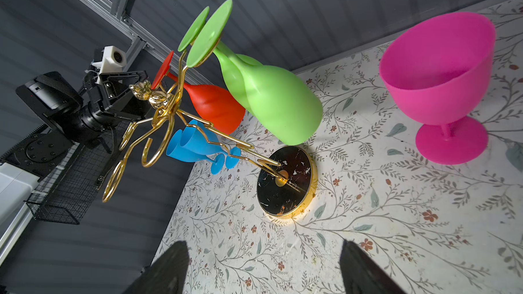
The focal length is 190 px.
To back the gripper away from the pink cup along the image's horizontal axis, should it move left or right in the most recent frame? left
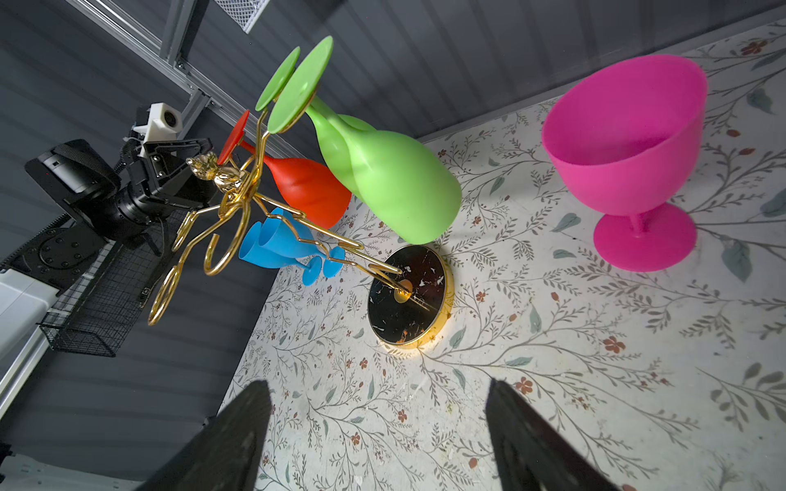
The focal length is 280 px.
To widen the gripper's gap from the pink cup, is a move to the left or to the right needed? left
